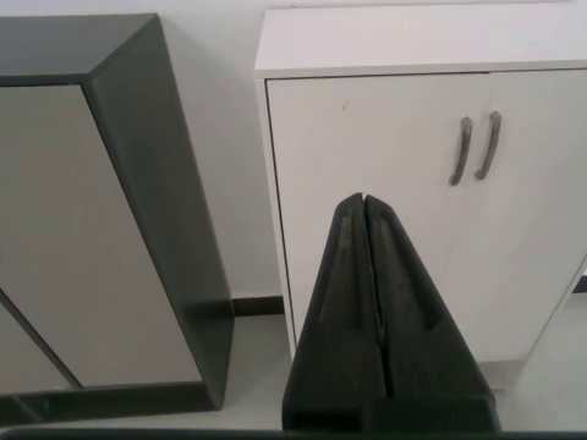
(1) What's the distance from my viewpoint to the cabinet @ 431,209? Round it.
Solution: Roughly 51cm from the viewpoint.
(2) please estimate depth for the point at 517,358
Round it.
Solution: It's 77cm away.
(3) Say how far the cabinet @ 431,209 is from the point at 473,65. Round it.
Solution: That's roughly 18cm.
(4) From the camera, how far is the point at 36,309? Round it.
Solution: Maybe 65cm.
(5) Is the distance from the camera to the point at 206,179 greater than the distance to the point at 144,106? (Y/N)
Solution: Y
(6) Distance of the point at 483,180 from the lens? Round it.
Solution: Somewhere near 49cm.
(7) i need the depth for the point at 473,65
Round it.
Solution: The point at 473,65 sits about 41cm away.
